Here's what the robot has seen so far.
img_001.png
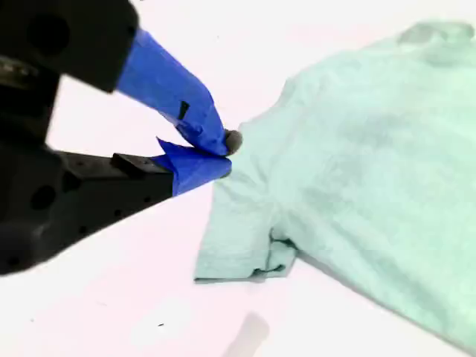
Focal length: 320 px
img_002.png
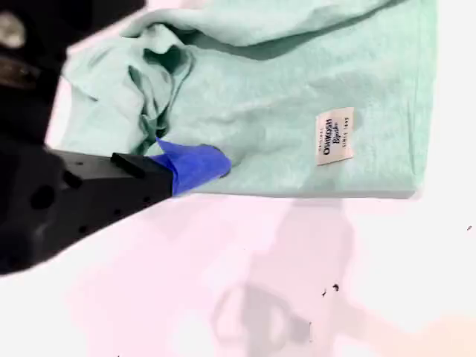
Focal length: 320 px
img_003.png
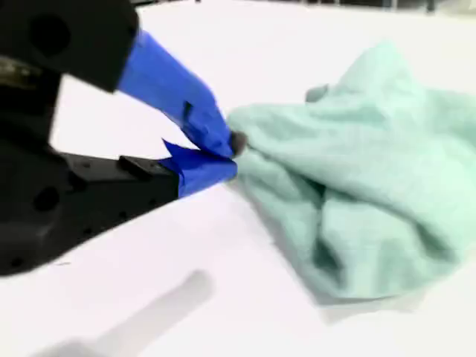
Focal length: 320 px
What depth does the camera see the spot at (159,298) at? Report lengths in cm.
About 14.4 centimeters from the camera.
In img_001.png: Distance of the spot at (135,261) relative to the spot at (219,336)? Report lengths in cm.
About 9.1 centimeters, straight-line.
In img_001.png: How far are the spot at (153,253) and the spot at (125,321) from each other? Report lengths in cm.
Best guess: 4.7 centimeters.
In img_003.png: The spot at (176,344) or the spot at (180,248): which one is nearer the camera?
The spot at (176,344) is the nearer one.
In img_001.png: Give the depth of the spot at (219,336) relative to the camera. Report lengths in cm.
That's 17.4 centimeters.
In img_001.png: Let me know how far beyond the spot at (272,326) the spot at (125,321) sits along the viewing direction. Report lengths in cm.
Around 3.7 centimeters, I think.
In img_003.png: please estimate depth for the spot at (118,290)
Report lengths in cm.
Around 14.9 centimeters.
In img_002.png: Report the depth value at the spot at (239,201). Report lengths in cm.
Estimated at 18.5 centimeters.
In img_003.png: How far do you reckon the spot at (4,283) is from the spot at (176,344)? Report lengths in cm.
My estimate is 9.5 centimeters.
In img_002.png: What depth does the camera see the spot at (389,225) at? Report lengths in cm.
Roughly 14.1 centimeters.
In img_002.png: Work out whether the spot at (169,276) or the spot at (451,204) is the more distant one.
The spot at (169,276) is further.
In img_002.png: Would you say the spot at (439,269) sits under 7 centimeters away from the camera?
nope
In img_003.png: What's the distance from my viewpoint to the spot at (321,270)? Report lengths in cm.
It's 14.2 centimeters away.
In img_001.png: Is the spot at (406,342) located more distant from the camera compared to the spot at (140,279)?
nope
